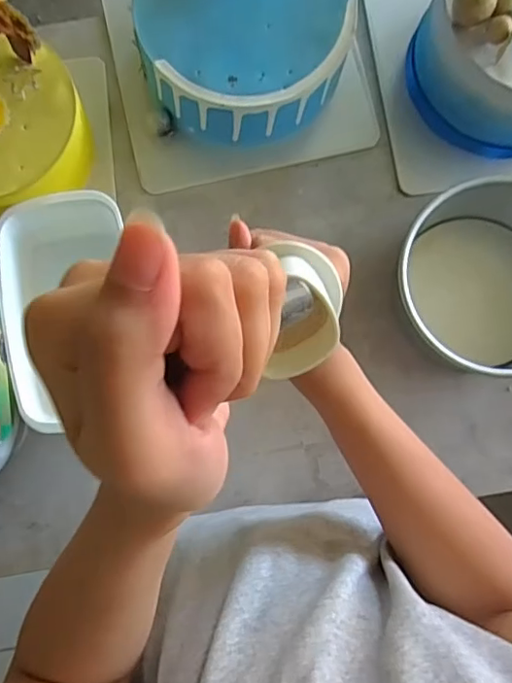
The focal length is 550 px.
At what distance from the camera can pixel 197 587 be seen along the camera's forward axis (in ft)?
1.095

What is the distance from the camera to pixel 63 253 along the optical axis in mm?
580

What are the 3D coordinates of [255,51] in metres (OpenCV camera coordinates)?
(-0.004, -0.278, 0.552)

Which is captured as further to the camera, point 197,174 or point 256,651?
point 197,174

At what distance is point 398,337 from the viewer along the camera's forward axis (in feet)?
1.955

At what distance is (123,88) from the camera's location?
626 millimetres

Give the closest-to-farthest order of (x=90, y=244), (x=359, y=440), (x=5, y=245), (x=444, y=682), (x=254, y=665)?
1. (x=444, y=682)
2. (x=254, y=665)
3. (x=359, y=440)
4. (x=5, y=245)
5. (x=90, y=244)

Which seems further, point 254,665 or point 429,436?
point 429,436

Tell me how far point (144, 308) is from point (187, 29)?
1.738 feet

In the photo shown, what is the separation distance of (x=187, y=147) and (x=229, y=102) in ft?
0.285

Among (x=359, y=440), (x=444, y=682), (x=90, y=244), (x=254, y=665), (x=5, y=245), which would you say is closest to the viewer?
(x=444, y=682)

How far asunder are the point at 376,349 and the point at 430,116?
26.1cm

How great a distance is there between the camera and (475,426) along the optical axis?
22.94 inches

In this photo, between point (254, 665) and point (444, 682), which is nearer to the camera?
point (444, 682)

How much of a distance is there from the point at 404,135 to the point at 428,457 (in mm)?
420

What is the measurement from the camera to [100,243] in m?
0.593

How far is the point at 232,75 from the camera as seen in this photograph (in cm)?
54.7

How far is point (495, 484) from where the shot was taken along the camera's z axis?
571mm

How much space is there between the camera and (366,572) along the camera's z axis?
32.3 cm

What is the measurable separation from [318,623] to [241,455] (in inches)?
11.96

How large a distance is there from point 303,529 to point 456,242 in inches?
14.73

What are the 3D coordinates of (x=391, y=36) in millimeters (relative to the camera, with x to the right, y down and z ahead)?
(148, -339, 652)

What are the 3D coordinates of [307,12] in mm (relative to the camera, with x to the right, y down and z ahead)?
(47, -319, 564)
